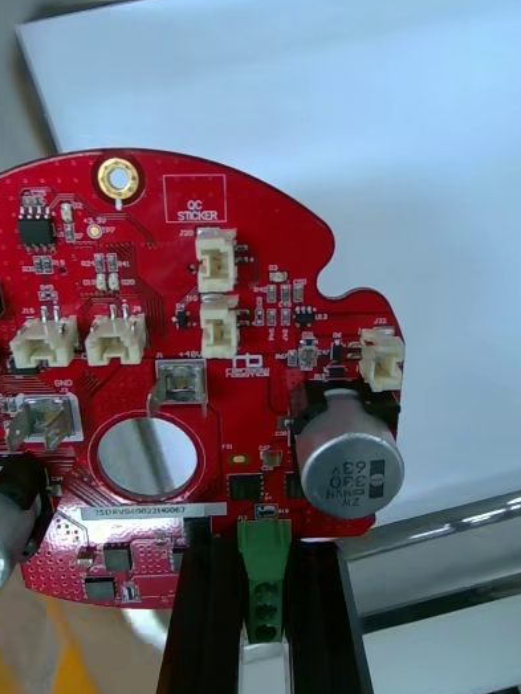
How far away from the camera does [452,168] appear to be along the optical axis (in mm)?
174

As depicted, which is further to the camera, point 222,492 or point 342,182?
point 342,182

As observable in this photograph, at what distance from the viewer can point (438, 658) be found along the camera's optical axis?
0.888 ft

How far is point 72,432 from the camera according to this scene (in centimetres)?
10.3

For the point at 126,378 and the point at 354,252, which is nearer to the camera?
the point at 126,378

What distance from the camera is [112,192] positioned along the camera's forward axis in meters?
0.09

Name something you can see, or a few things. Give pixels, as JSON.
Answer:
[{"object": "green plug", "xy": [263, 578]}]

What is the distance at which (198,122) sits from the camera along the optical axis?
0.16m

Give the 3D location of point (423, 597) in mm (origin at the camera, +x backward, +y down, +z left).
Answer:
(-208, 98, -64)

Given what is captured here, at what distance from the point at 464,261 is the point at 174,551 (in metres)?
0.14

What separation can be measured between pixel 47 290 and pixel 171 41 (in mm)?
102

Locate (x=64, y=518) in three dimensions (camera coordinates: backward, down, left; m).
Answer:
(-0.110, 0.035, 0.040)

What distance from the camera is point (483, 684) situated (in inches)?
11.09

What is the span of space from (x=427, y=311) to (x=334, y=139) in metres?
0.07

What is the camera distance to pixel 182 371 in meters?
0.10

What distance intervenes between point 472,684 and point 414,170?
0.875 feet

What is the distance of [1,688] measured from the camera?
0.16 m
